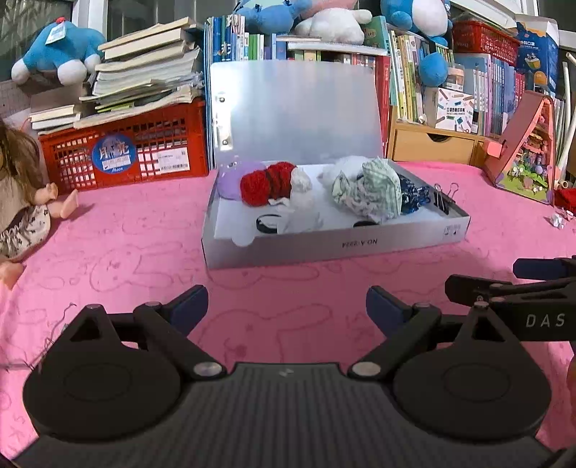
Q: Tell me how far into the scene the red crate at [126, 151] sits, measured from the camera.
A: around 0.434 meters
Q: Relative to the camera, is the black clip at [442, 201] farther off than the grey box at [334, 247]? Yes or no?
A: yes
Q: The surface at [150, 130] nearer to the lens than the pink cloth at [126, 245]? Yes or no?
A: no
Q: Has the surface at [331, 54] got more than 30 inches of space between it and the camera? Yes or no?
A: no
